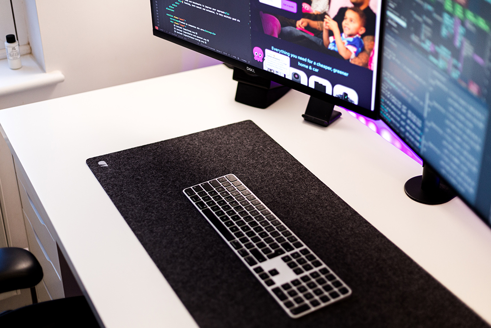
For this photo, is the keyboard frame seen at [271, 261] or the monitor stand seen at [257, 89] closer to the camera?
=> the keyboard frame
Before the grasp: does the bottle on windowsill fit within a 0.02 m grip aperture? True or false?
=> false
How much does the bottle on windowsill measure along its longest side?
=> about 0.11 m
